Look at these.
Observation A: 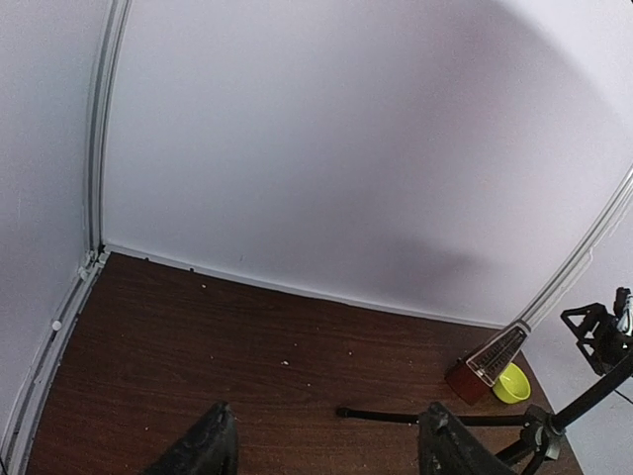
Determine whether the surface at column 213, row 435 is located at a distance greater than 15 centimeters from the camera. no
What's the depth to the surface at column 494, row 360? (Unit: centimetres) roughly 59.3 centimeters
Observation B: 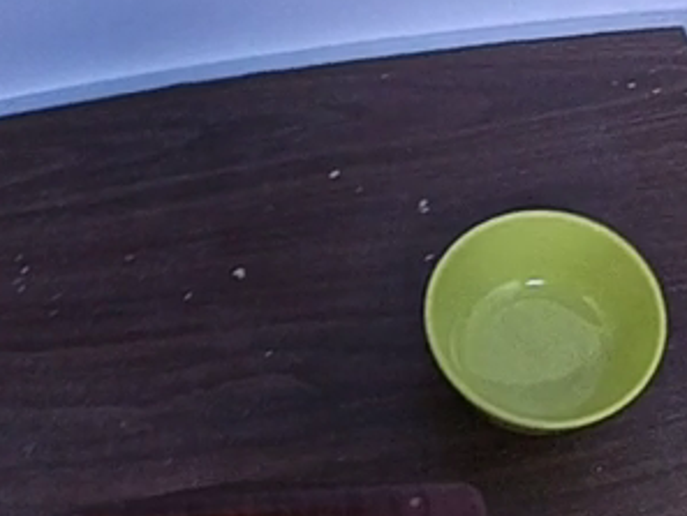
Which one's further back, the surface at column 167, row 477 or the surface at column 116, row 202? the surface at column 116, row 202
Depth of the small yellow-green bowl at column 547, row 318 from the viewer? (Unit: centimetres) roughly 39.1 centimeters
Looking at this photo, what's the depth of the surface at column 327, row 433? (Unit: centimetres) roughly 38.6 centimeters
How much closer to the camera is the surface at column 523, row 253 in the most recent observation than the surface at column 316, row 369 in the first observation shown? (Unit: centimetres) 16.8 centimeters
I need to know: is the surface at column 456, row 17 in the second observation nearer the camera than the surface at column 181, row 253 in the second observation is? no
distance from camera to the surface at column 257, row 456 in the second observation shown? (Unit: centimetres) roughly 38.3 centimeters
